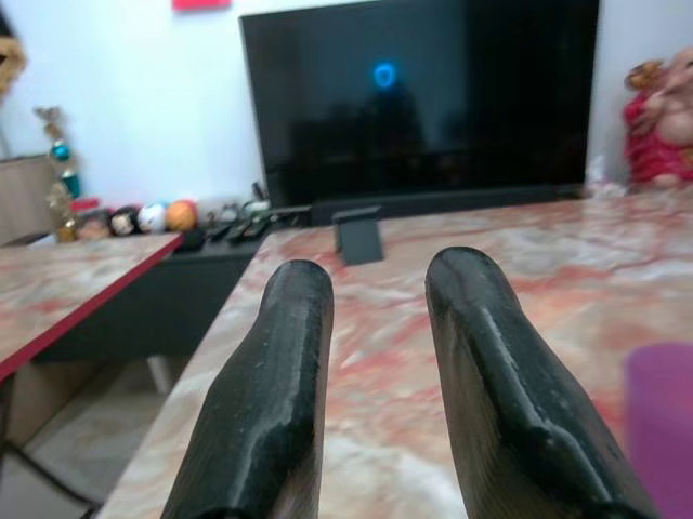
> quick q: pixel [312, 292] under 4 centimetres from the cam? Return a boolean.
false
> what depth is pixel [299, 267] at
approx. 10.1 centimetres
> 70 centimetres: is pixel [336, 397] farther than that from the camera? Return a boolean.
false
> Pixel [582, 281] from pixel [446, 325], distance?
approx. 51.1 centimetres
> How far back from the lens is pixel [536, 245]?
approx. 66.3 centimetres
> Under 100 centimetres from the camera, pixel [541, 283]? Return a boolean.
true
